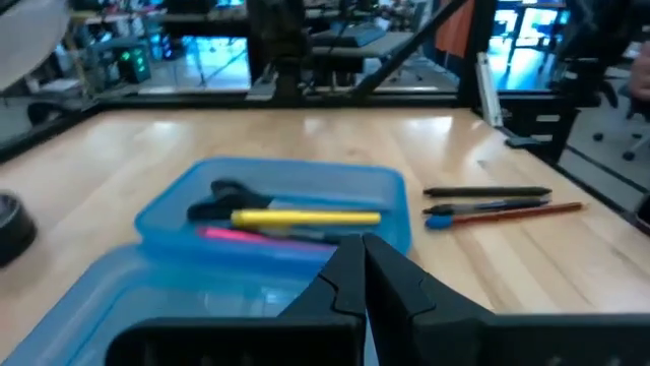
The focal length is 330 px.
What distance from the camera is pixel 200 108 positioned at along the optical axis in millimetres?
676

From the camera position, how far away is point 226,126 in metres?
0.586

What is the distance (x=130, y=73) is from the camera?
12.733 feet

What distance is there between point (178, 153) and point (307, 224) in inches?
10.77

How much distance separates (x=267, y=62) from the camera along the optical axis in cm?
64.2

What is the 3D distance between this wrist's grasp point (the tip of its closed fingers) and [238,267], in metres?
0.176

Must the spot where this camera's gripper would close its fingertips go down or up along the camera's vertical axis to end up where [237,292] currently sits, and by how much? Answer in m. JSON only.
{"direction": "down", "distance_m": 0.060}

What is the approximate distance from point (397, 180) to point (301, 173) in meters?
0.110

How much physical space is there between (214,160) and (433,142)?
0.335m

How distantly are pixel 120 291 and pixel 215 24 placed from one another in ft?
3.263

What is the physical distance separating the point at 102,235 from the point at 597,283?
44.5 centimetres

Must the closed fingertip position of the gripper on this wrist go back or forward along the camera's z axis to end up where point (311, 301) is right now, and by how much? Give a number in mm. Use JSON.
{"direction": "back", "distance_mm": 46}

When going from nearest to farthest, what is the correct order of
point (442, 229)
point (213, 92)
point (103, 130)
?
1. point (442, 229)
2. point (103, 130)
3. point (213, 92)

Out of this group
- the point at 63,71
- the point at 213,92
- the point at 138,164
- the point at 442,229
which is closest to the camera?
the point at 442,229

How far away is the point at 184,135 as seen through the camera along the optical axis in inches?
21.57

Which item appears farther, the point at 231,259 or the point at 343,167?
the point at 343,167

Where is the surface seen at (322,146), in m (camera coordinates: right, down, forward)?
(-0.009, -0.063, 0.510)

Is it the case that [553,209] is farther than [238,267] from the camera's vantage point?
Yes

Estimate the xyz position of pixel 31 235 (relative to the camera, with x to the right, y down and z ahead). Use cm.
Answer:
(-27.9, 4.5, 30.6)

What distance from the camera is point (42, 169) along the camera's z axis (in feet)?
1.423

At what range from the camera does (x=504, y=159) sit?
0.473 metres

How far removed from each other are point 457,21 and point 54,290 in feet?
2.385

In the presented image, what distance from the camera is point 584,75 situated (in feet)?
2.104

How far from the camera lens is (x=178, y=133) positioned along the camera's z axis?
55.2 cm

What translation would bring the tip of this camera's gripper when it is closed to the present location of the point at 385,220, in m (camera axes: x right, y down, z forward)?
(0.048, 0.014, 0.223)

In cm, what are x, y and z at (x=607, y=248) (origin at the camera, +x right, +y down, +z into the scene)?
(26.0, 5.7, 30.3)

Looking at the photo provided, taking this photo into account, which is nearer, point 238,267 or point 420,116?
point 238,267
